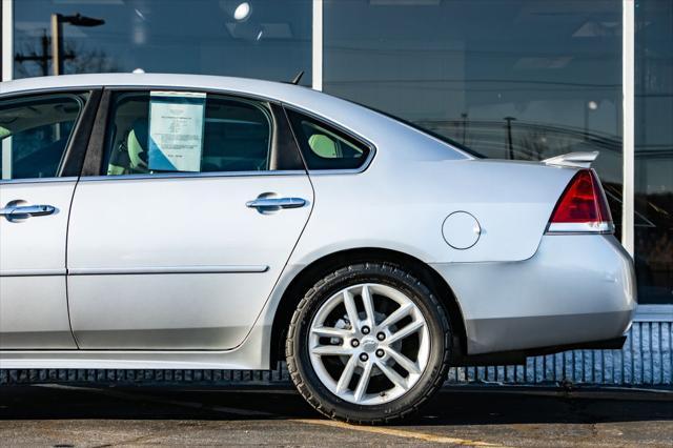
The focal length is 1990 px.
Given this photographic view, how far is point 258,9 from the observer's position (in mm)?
12827

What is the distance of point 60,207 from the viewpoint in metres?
8.13

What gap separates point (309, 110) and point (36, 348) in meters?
1.53

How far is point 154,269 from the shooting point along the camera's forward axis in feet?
26.4

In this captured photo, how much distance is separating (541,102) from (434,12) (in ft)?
3.07

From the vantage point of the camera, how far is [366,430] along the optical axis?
8191mm

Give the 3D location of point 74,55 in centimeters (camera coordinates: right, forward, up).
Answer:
(-170, 1290, 110)

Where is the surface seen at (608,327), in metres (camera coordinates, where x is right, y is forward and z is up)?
(1.11, 8.13, -0.42)

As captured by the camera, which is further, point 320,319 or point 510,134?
point 510,134

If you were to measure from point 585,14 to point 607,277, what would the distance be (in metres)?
4.83

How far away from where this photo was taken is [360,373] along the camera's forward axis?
8.21 meters

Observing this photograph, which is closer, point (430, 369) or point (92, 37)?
point (430, 369)

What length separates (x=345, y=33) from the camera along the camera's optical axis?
12.7 meters

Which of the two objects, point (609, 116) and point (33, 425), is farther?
point (609, 116)

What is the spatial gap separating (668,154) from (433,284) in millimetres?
4418

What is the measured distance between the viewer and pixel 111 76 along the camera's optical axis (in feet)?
28.5

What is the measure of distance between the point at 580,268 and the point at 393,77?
15.6 ft

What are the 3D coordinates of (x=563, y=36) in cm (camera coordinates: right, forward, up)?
(142, 1247, 118)

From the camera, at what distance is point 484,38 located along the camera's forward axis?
492 inches

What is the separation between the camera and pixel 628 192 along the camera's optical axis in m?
12.2

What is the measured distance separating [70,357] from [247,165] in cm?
109
